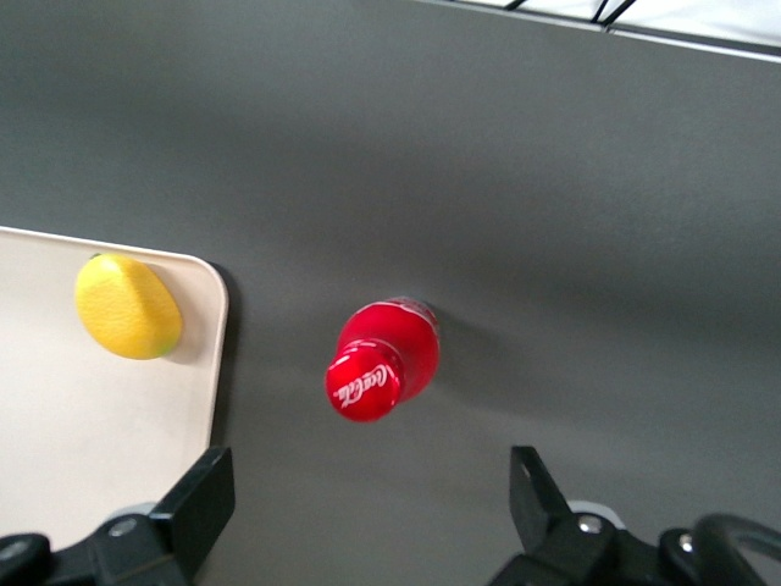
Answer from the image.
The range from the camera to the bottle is 166 mm.
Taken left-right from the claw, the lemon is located 172 mm to the left.
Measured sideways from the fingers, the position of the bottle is 6 mm to the right.
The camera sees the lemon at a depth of 313 mm.
